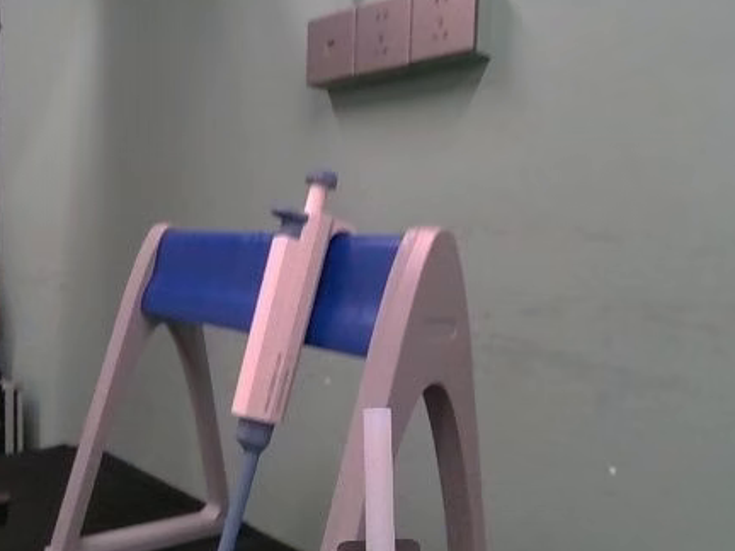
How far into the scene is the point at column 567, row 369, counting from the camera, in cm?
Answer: That's 70.2 centimeters.
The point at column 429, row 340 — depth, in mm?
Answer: Depth: 339 millimeters.
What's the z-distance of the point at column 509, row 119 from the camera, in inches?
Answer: Close to 29.8 inches.
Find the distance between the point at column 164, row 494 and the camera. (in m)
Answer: Somewhere near 0.670 meters.
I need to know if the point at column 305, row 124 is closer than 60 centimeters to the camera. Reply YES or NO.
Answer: NO
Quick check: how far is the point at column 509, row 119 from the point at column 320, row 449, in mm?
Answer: Straight line: 497 millimeters.
